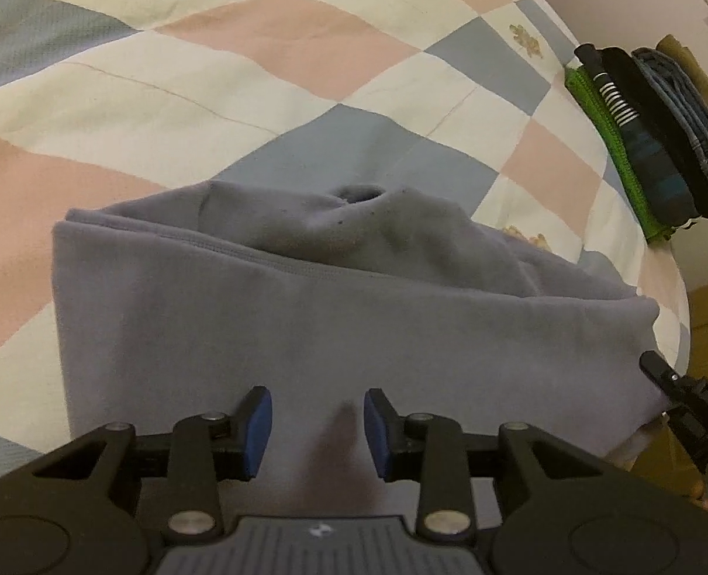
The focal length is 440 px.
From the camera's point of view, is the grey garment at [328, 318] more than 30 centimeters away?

No.

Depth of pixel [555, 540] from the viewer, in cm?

The range from the camera to pixel [555, 540] is 5.3 centimeters.

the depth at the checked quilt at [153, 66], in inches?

The checked quilt at [153, 66] lies at roughly 7.9 inches from the camera.

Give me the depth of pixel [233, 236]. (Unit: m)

Looking through the camera, pixel [233, 236] is about 0.163 meters away.

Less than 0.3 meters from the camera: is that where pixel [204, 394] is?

Yes.

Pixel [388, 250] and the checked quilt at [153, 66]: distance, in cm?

The checked quilt at [153, 66] lies at a distance from pixel [388, 250] of about 16.4 centimeters.

